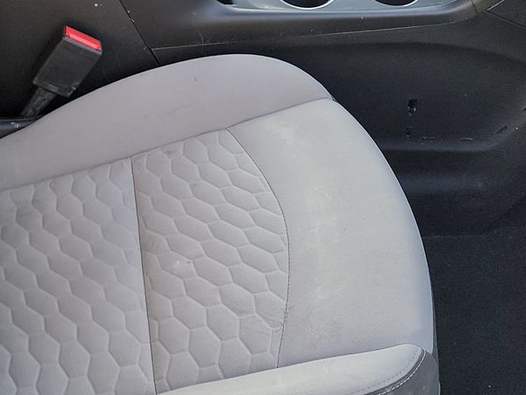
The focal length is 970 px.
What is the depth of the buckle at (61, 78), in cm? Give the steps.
Edge pixels: (86, 33), (33, 119)
Actual span ≈ 11.0 cm
Span in the image = √((86 − 33)² + (119 − 33)²) = 101 px
Distance from the camera = focal length × actual span ÷ span in the image = 970 × 11.0 ÷ 101 = 105.6 cm
